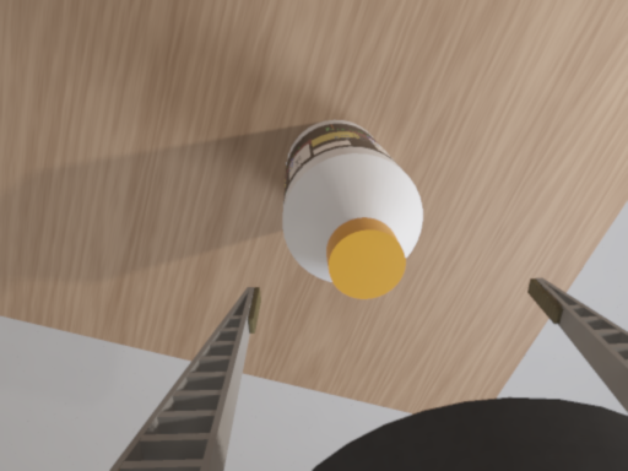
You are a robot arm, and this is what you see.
Tell me if the bottle at <348, 210> is nearer to the camera than 7.9 cm. True or false?
Answer:
false
Tell me if the surface at <280, 145> is nearer to the camera than 20 cm. True or false?
Answer:
false
Tell me if the surface at <74, 79> is nearer to the camera than 10 cm. True or false?
Answer:
false
